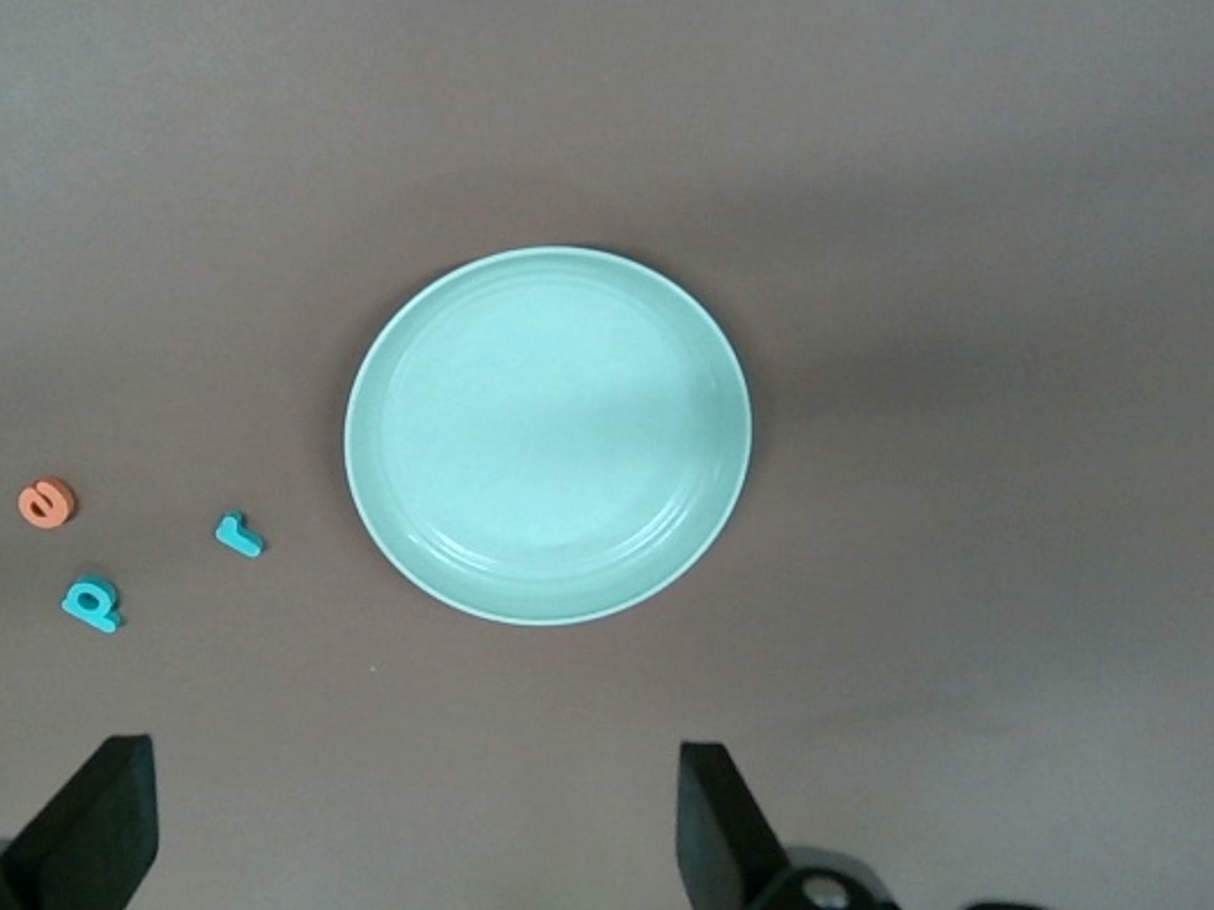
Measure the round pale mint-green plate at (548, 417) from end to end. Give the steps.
True size ~ 19.7 cm
Endpoints: (346, 435), (750, 435)
Size in the image = 750 - 346 = 404 px
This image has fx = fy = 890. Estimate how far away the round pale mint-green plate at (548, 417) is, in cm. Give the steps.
Distance = focal length * true size / size in the image = 890 * 19.7 / 404 = 43.4 cm
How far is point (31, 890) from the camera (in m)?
0.112
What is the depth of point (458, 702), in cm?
52.1
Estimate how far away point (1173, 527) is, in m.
0.483
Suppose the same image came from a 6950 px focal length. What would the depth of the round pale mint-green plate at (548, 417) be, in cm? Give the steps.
Distance = focal length * true size / size in the image = 6950 * 19.7 / 404 = 338.9 cm
